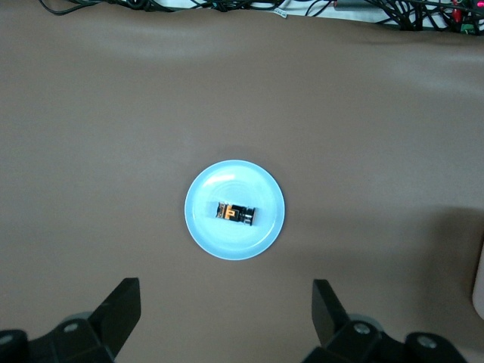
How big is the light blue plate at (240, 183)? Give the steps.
Real size ≈ 18.7 cm
Edge pixels: (184, 210), (284, 210)
Size in pixels = 284 - 184 = 100 px
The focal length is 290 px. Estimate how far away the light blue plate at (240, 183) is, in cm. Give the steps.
Distance from the camera = focal length · real size / size in pixels = 290 · 18.7 / 100 = 54.2 cm
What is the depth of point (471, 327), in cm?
53.8
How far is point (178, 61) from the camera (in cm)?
57.6
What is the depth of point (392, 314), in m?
0.545
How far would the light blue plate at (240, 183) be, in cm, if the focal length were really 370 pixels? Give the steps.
Distance from the camera = focal length · real size / size in pixels = 370 · 18.7 / 100 = 69.2 cm
